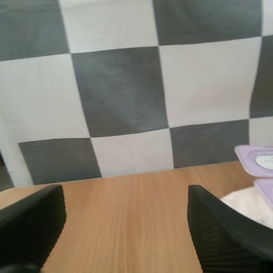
The pack located at (260, 213) — depth?
a. 21.4 cm
b. 10.6 cm
a.
How far into the scene is pixel (249, 79), counting from the camera?
a. 24.6 cm
b. 35.9 cm
b.
For this image, determine the depth of pixel (175, 26).
a. 16.8 cm
b. 33.4 cm
b.
From this vantage point, how far off is pixel (43, 105)?
a. 11.8 cm
b. 22.1 cm
c. 6.2 cm
d. 41.7 cm
d.
Check if pixel (264, 138) is closer to camera than pixel (227, 215).
a. Yes
b. No
b.
What's the distance to pixel (43, 247) from the camera position?
a. 9.8 cm
b. 5.5 cm
c. 17.5 cm
d. 31.4 cm
a.
